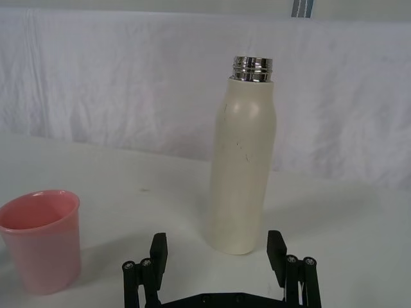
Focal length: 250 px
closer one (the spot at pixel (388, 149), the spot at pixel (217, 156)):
the spot at pixel (217, 156)
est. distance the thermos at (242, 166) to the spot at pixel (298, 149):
0.376 meters
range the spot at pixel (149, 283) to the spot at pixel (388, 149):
0.605 meters
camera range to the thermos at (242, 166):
0.259 meters
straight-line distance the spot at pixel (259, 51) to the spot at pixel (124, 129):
0.386 meters
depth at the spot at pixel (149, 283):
0.142 meters
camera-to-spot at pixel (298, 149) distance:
0.591 meters
